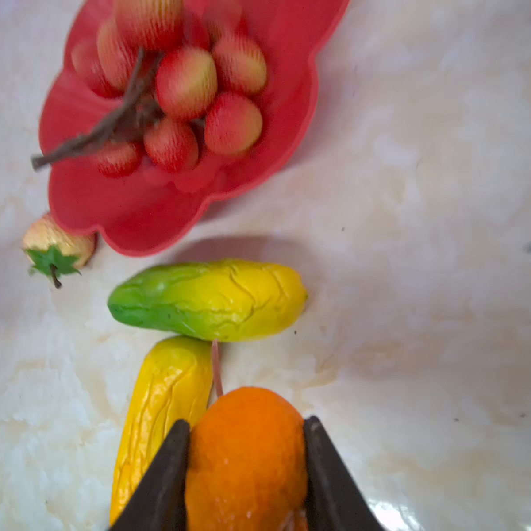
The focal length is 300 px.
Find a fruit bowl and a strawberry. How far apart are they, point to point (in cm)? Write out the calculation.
Fruit bowl: pixel (144, 209), depth ~ 23.1 cm
Strawberry: pixel (188, 69), depth ~ 17.0 cm
Offset in the image plane ~ 7.9 cm
Depth offset = 23.1 - 17.0 = 6.1 cm
Total distance = sqrt(offset in the image plane**2 + depth offset**2) = sqrt(7.9**2 + 6.1**2) = 10.0 cm
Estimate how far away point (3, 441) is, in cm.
28.3
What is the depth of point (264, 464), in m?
0.07
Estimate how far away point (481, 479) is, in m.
0.13
